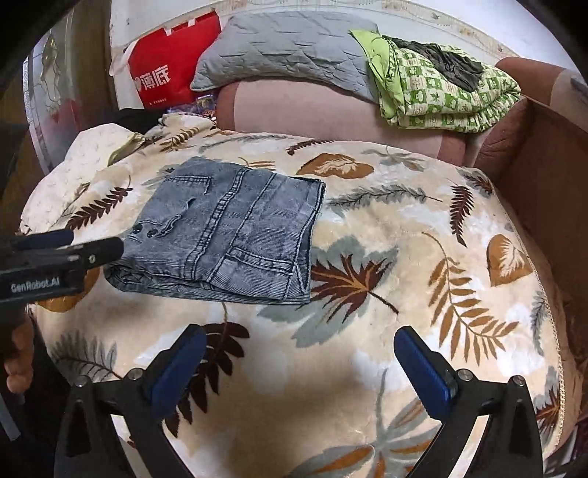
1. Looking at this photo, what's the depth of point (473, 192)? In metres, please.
0.386 m
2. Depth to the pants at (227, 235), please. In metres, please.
0.213 m
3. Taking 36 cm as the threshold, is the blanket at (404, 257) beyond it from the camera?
no
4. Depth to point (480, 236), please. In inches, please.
11.6 in
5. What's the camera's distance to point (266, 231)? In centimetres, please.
22.1 cm
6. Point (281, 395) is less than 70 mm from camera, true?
no
